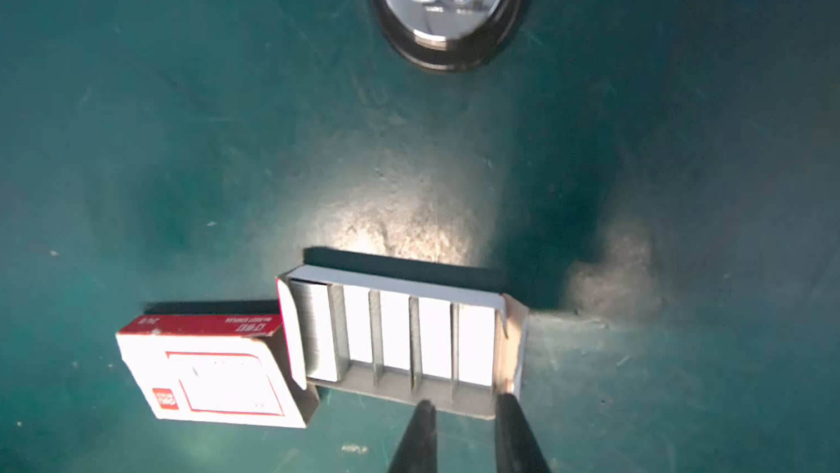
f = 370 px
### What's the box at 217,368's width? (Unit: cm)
About 4.1 cm

